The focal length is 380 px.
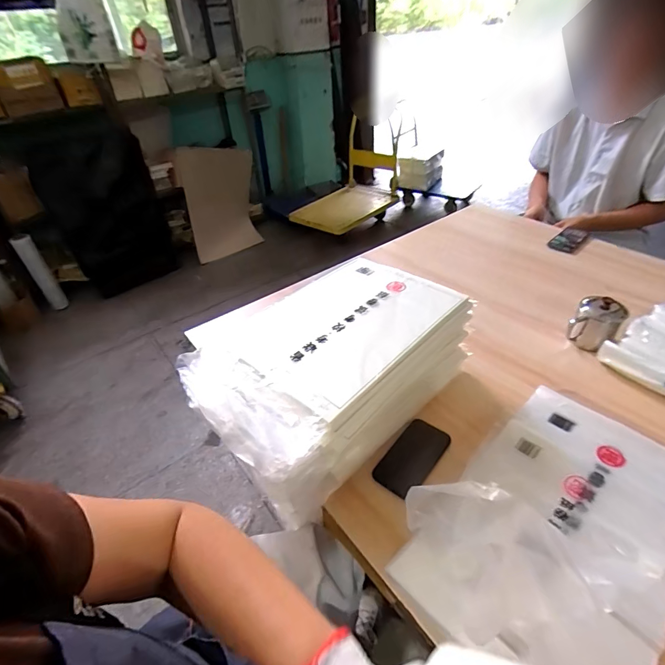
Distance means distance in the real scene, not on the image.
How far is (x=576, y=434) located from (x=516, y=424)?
100 millimetres

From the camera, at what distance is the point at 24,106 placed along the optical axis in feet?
6.761

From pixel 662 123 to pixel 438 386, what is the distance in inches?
48.07

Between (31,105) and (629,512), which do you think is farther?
(31,105)

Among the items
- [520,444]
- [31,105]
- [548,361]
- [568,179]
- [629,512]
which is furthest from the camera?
[31,105]

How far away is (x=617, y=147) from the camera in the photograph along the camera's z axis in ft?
4.388

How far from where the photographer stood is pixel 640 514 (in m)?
0.563

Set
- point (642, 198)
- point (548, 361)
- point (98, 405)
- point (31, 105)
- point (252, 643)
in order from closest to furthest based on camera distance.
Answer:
point (252, 643) → point (548, 361) → point (642, 198) → point (98, 405) → point (31, 105)

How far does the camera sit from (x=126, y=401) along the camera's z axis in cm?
186.9

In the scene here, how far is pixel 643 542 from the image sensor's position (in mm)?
530

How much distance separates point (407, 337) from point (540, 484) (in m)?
0.314

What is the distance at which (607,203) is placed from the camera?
142.8 cm

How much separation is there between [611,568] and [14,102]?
10.007 ft

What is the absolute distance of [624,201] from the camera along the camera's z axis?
1387 mm

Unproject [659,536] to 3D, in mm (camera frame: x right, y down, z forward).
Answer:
(457, 285, 533)

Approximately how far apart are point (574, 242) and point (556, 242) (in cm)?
6.0

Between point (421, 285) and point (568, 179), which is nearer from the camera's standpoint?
point (421, 285)

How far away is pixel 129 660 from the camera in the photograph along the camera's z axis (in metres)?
0.226

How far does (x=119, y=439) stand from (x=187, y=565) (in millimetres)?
1726

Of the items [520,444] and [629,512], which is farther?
[520,444]

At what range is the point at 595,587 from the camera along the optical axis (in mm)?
453

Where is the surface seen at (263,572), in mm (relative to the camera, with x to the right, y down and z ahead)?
(-57, 197, 313)

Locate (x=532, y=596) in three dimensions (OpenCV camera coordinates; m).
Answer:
(0.253, 0.333, 0.481)
